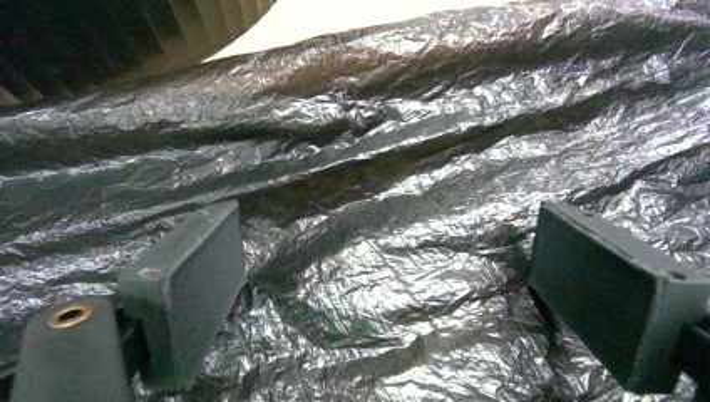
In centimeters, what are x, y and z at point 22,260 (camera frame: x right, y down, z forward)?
(-9.7, 1.7, 10.5)

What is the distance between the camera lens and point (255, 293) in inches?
3.72

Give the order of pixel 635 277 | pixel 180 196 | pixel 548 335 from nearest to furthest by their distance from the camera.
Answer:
pixel 635 277 < pixel 548 335 < pixel 180 196

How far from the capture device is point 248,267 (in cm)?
10.0

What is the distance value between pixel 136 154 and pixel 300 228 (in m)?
0.06

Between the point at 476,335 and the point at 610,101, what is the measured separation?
0.10 meters

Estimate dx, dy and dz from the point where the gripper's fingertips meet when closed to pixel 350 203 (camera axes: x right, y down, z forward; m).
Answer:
(-0.010, -0.006, 0.007)

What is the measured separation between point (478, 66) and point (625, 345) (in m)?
0.10

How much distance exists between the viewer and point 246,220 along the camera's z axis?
0.11 metres

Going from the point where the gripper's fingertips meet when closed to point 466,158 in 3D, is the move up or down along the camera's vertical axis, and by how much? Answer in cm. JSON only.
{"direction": "up", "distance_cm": 2.1}

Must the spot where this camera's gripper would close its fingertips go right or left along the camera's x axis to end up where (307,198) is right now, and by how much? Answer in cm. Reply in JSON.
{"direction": "left", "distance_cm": 2.4}

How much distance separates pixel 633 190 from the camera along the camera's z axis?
0.12 m

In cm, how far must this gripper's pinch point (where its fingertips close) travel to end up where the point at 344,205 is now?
1.5

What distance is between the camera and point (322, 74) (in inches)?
5.05

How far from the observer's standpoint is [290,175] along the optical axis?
118mm

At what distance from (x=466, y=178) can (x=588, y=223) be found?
46mm

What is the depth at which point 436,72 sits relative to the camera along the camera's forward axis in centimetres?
13.3

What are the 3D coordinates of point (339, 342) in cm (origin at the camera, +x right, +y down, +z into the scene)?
(-0.4, 3.9, 10.0)

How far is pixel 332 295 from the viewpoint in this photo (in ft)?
0.34

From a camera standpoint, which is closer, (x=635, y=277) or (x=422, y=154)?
(x=635, y=277)

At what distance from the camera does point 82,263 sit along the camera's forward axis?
107 mm

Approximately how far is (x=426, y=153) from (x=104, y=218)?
102 mm

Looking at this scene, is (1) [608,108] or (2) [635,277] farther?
(1) [608,108]

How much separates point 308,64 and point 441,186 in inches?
2.49

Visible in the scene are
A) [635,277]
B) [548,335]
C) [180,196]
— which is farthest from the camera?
[180,196]

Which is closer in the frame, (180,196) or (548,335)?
(548,335)

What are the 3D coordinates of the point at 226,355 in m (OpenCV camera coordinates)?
(-0.030, 0.036, 0.085)
